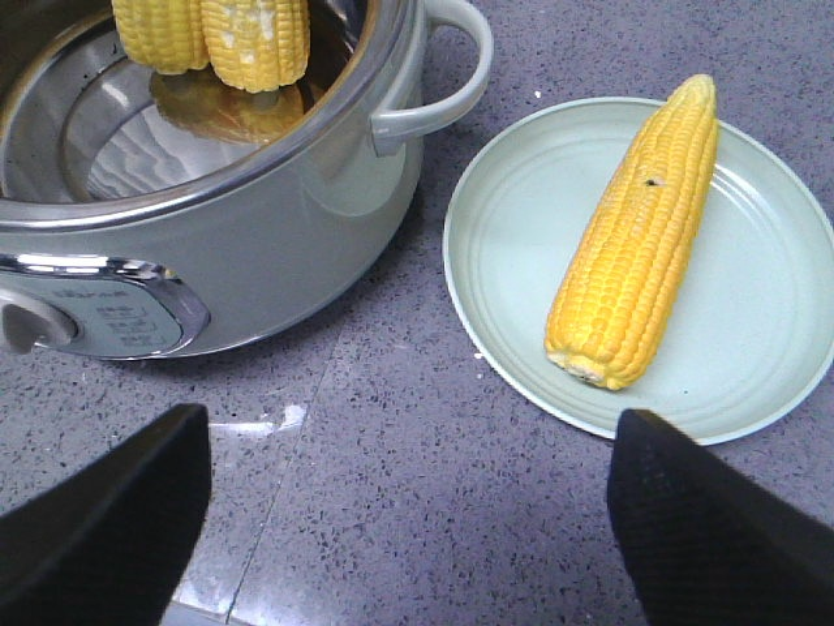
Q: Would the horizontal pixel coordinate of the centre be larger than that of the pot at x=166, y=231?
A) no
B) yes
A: B)
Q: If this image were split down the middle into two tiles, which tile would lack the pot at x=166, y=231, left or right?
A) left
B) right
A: B)
